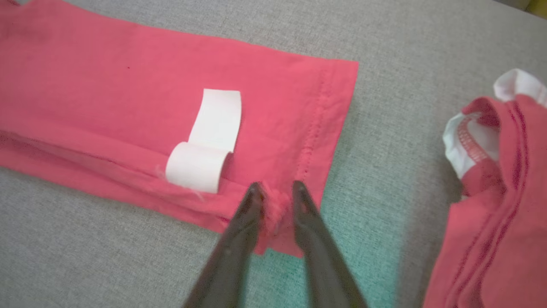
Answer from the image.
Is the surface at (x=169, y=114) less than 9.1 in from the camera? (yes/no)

yes

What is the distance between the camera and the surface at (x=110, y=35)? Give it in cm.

14.7 cm

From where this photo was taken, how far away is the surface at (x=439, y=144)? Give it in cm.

13.1 cm

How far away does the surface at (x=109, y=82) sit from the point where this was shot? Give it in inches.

5.5 in

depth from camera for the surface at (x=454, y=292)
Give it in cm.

8.3 cm

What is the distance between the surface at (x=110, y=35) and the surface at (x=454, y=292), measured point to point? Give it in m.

0.251 m

